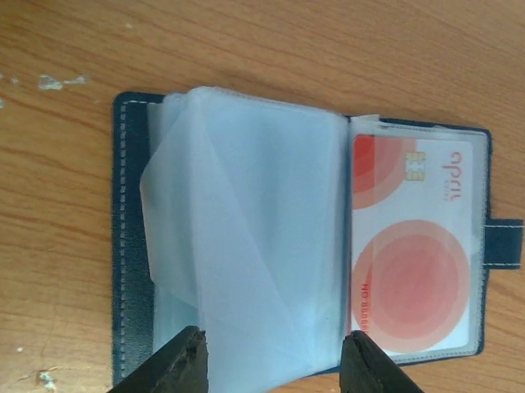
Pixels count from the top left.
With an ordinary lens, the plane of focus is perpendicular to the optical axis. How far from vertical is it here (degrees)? 74
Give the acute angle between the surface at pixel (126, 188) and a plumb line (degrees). 86
